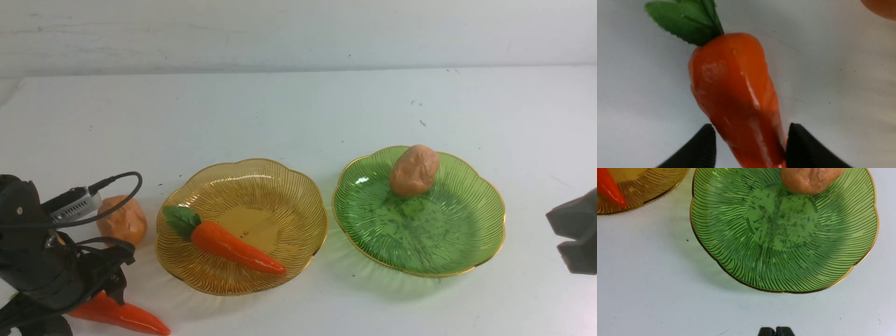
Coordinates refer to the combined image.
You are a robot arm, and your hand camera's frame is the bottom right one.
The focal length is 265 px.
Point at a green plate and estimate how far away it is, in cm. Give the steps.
Position in the image: (778, 265)
Edge pixels: (693, 230), (878, 230)
Size in the image = 878 - 693 = 185 px
Real size ≈ 24.3 cm
Depth = focal length × real size / size in the image = 265 × 24.3 / 185 = 34.8 cm
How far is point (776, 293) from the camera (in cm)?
36.2
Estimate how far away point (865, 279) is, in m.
0.376
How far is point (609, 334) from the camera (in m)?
0.333
